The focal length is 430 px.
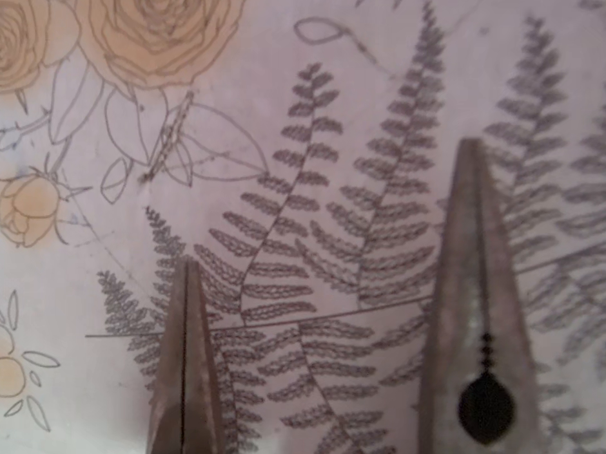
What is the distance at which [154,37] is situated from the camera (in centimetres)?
9.5

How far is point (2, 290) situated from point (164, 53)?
0.222 ft

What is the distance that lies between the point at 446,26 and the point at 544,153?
2.9 cm

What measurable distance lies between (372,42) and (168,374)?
7.6 cm

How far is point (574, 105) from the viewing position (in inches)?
3.96

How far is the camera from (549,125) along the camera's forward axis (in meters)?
0.100

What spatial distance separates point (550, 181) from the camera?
0.101 metres

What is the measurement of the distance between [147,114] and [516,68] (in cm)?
7.2

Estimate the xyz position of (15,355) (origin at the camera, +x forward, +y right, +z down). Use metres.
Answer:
(0.097, -0.075, 0.031)

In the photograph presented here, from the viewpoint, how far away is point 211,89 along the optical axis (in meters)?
0.096

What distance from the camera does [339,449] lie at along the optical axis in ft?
0.333

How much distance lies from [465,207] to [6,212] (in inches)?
3.97

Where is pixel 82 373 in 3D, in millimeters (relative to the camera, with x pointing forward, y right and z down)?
(98, -56, 35)

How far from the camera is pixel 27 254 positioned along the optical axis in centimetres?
9.5

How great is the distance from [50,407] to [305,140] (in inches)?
3.50

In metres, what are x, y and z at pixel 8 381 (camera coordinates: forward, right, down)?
(0.097, -0.078, 0.038)

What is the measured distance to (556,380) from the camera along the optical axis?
0.103 meters

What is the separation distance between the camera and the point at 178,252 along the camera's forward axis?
0.320 ft
